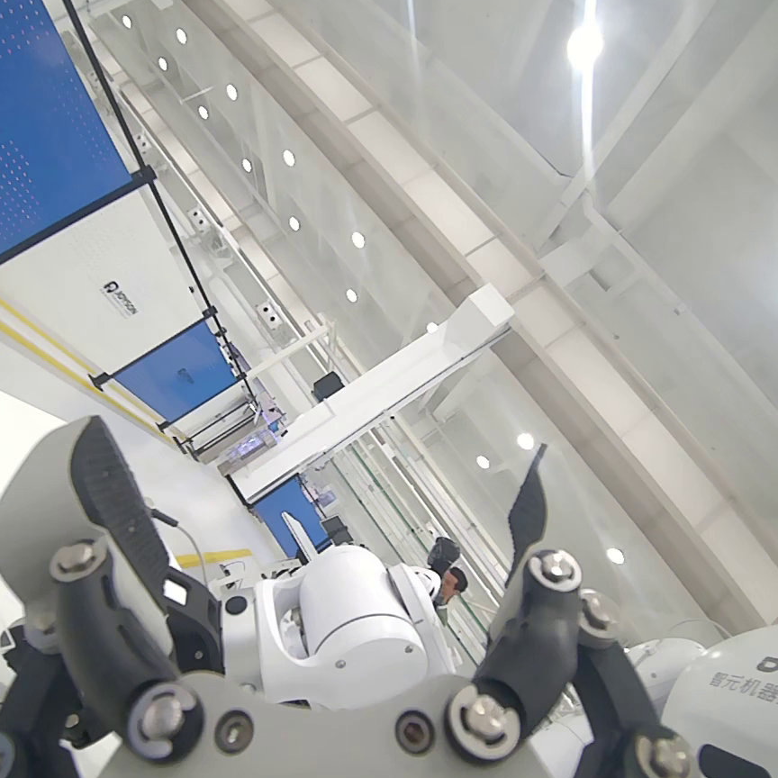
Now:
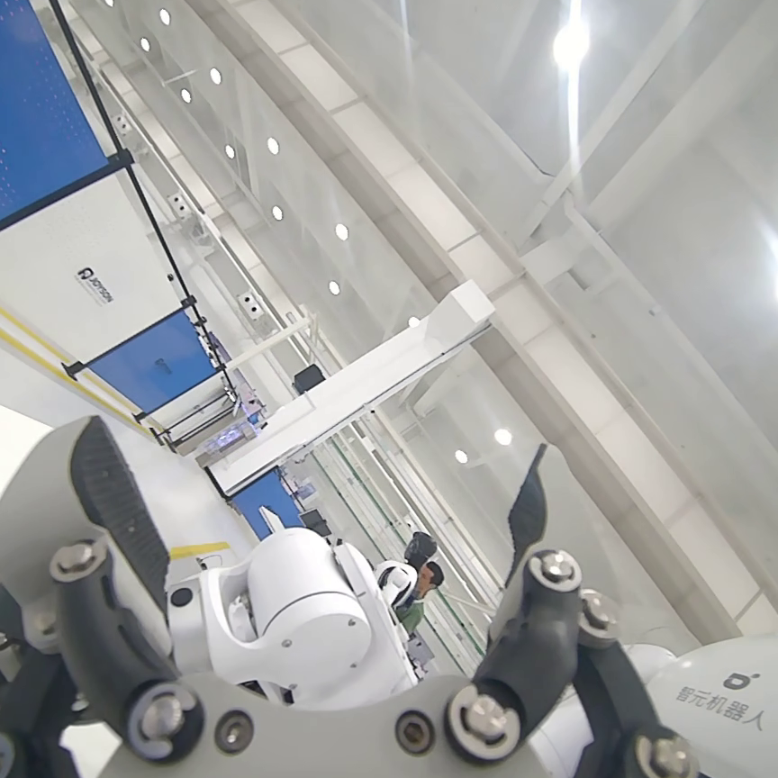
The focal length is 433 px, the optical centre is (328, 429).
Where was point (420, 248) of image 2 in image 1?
[438, 253]
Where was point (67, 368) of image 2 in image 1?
[93, 379]
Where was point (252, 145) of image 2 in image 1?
[268, 158]
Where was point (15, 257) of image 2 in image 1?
[44, 272]
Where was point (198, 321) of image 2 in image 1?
[219, 332]
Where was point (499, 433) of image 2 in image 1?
[521, 438]
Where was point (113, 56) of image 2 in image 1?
[132, 76]
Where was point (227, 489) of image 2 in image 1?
[248, 496]
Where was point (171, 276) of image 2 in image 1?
[192, 288]
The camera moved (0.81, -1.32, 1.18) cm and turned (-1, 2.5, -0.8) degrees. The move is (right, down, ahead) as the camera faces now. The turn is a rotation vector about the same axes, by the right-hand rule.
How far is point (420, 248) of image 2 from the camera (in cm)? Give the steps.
Same point in image 1: (438, 253)
Lens distortion: small
Corrected for the turn = (438, 253) rotated by (1, -2.5, 0.8) degrees = (421, 247)
Disparity in x = 421 − 420 = 1 px, too small to triangulate
Depth ≈ 508.8 cm
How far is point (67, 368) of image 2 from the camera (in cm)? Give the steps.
Same point in image 1: (93, 379)
Lens distortion: small
Corrected for the turn = (93, 379) rotated by (1, -2.5, 0.8) degrees = (68, 366)
Disparity in y = 366 − 368 = -2 px, too small to triangulate
Depth ≈ 329.0 cm
